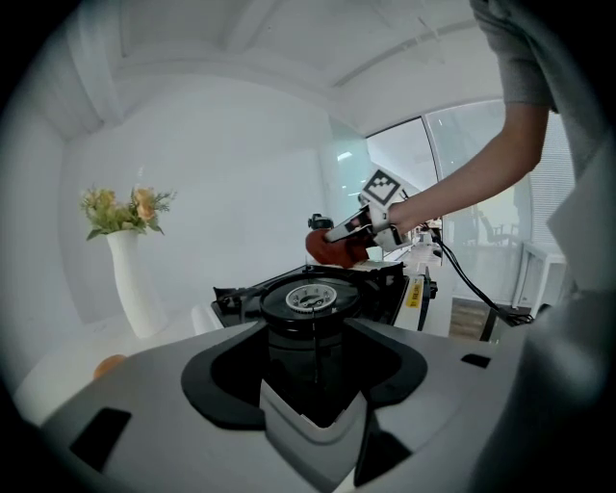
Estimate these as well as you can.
pixel x=305, y=203 or pixel x=346, y=190 in front: pixel x=305, y=203
range to pixel x=187, y=161: 70 cm
farther one between pixel x=189, y=137 and pixel x=317, y=141: pixel x=317, y=141
depth at pixel x=387, y=124: 156 cm
lens-to-pixel x=256, y=160 distance: 97 cm
pixel x=256, y=160 to pixel x=189, y=137 straight line: 51 cm
straight-line distance pixel x=187, y=161 to pixel x=305, y=203: 96 cm
